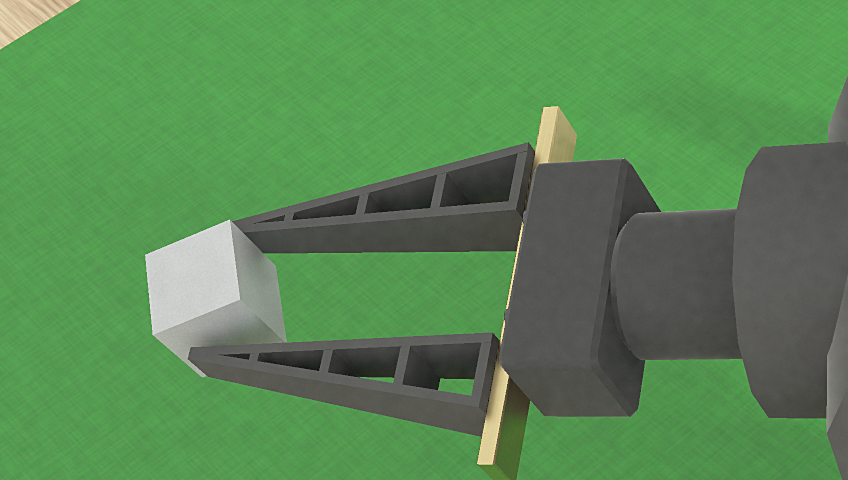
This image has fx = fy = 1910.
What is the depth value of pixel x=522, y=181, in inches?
23.7 inches

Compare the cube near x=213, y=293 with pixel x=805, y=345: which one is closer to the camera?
pixel x=805, y=345

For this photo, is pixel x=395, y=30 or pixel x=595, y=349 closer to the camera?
pixel x=595, y=349

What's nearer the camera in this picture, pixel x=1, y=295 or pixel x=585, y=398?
pixel x=585, y=398

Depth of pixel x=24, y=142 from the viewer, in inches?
38.8 inches

